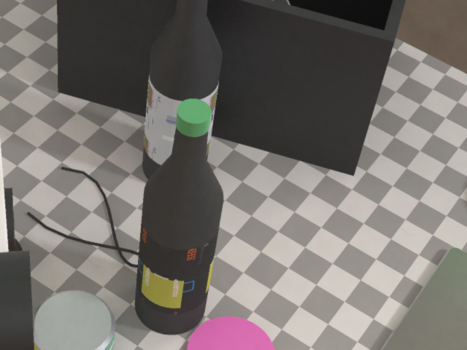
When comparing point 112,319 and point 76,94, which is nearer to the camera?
point 112,319

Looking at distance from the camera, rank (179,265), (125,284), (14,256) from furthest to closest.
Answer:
(125,284), (179,265), (14,256)

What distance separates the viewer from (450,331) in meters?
1.185

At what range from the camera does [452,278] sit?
48.47 inches

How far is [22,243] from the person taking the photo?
1.210 m

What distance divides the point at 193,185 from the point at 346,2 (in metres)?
0.549

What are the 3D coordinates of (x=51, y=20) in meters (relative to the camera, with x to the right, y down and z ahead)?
(-0.240, -0.203, 1.449)

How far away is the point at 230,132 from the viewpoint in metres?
1.334

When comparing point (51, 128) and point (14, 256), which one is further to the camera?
point (51, 128)

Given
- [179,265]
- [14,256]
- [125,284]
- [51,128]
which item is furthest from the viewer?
[51,128]

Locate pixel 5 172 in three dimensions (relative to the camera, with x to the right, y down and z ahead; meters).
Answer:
(-0.264, -0.003, 1.273)

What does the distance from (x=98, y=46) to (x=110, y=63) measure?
0.027 metres

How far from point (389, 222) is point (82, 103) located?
0.402 metres

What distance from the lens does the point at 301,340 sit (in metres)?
1.169

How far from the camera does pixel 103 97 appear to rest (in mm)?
1350

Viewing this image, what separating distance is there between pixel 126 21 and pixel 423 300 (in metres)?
0.456

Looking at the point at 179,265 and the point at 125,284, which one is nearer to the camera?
the point at 179,265

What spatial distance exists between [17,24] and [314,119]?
1.407 ft

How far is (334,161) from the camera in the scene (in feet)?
4.336

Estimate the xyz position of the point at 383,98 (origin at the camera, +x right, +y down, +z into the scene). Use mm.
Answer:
(194, -100, 1425)

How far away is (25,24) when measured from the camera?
1439 mm

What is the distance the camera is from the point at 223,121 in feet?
4.341

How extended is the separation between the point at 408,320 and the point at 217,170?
291 mm
